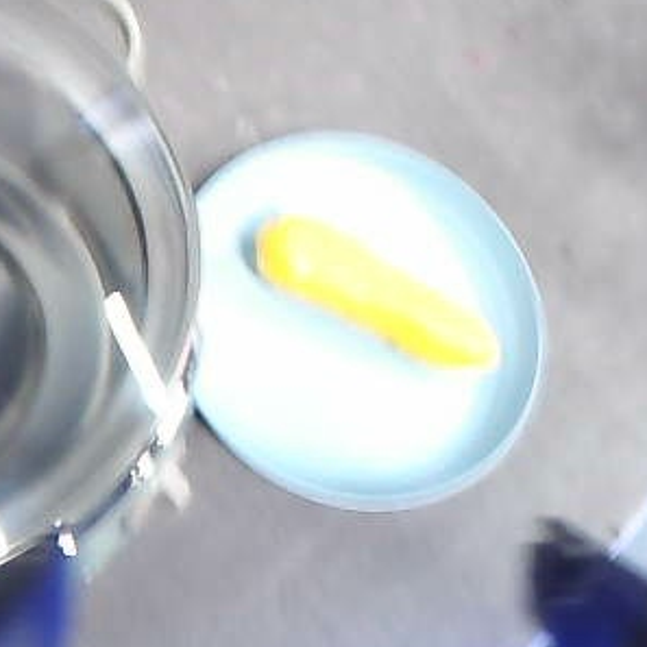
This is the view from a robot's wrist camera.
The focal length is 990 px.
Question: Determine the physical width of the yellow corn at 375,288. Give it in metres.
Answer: 0.036 m

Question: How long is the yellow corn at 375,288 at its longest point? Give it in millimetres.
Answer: 138 mm

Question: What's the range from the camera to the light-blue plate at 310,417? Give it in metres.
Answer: 0.488 m

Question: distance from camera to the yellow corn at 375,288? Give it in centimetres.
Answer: 49.1 cm

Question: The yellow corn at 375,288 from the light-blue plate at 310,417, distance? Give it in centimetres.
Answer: 7.2 cm

